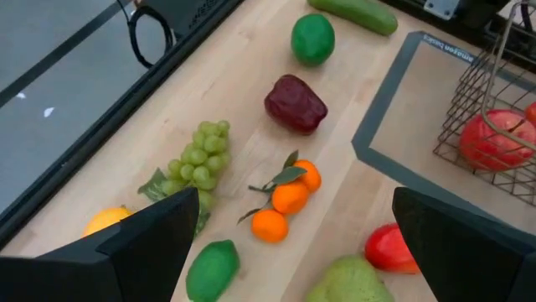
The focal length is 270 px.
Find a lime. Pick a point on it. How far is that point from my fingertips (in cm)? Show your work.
Where the fingertips would meet: pixel (295, 201), depth: about 11.0 cm
Lime: pixel (212, 270), depth: about 27.4 cm
Forward = object depth - fingertip depth = 27.4 - 11.0 = 16.4 cm
Right of the fingertips: about -6.9 cm
Down from the fingertips: about 9.9 cm
Total distance = sqrt(forward^2 + right^2 + down^2) = sqrt(16.4^2 + (-6.9)^2 + 9.9^2) = 20.4 cm
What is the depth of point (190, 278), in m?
0.275
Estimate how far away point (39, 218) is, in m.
0.322
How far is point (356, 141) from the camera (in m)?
0.393
